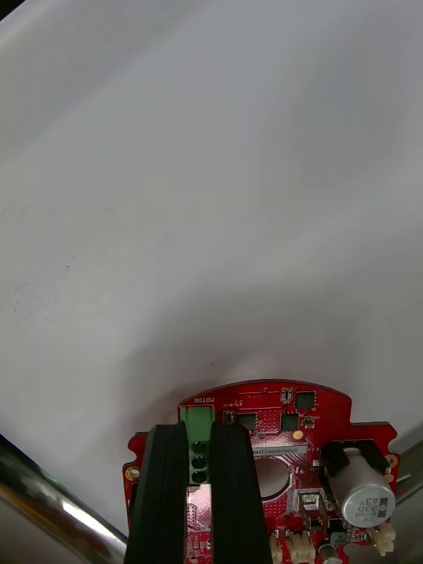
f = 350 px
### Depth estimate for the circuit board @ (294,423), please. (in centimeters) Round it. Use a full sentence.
Relative to the camera, the circuit board @ (294,423) sits at a depth of 12 cm.

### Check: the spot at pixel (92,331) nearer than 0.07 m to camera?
no

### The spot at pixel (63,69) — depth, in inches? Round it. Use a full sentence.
The spot at pixel (63,69) lies at roughly 4 in from the camera.

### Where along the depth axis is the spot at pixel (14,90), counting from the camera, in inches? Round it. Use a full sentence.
From the lens, the spot at pixel (14,90) is about 4 in away.

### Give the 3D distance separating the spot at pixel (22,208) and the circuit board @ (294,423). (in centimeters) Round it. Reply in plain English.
Straight-line distance, the spot at pixel (22,208) to the circuit board @ (294,423): 11 cm.

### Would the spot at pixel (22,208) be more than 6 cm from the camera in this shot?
yes

